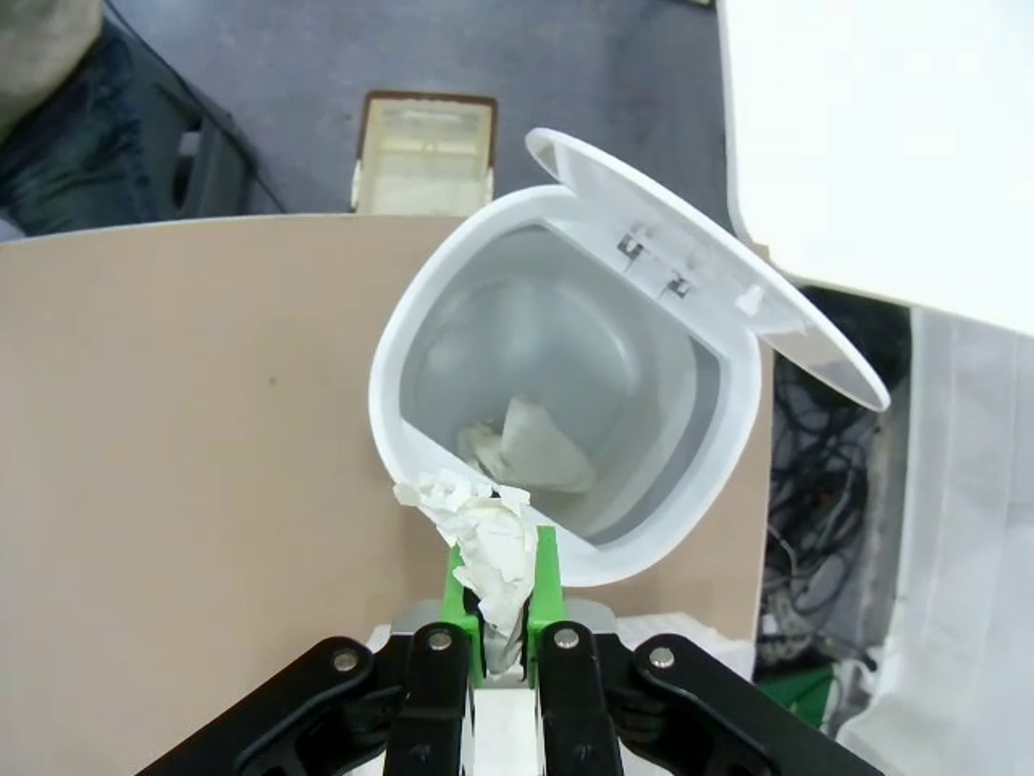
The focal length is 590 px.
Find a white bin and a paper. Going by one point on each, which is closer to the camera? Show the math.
White bin: pixel (590, 298), depth ~ 27.3 cm
Paper: pixel (496, 540), depth ~ 12.7 cm
Comparison: 12.7 < 27.3
Closer: paper
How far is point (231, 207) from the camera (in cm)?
103.0
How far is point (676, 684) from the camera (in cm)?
8.6
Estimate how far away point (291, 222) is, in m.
0.313
